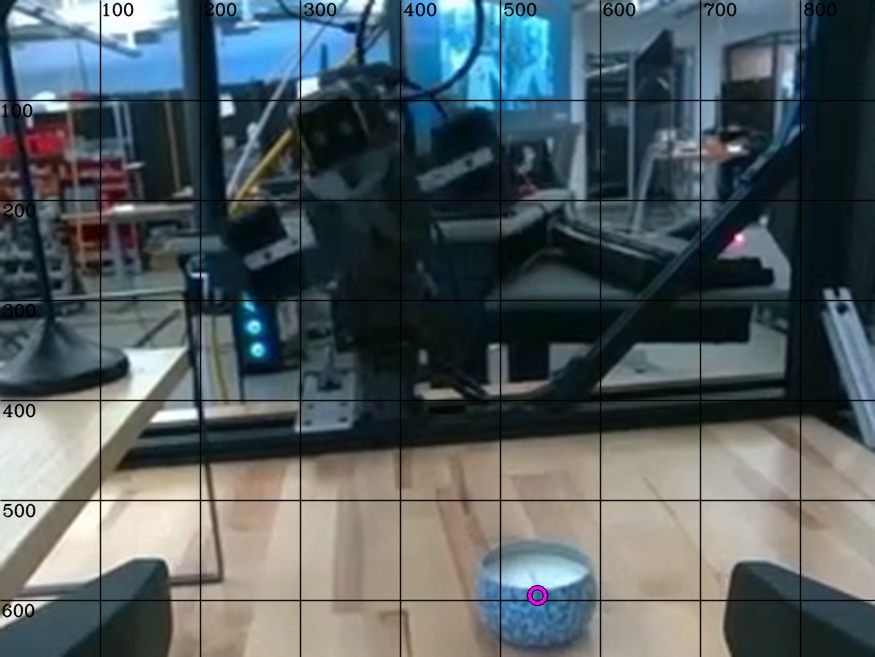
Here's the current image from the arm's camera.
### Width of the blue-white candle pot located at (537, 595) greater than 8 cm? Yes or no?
no

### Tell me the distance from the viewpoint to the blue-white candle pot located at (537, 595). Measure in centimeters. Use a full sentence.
The blue-white candle pot located at (537, 595) has a depth from the camera of 45.7 cm.

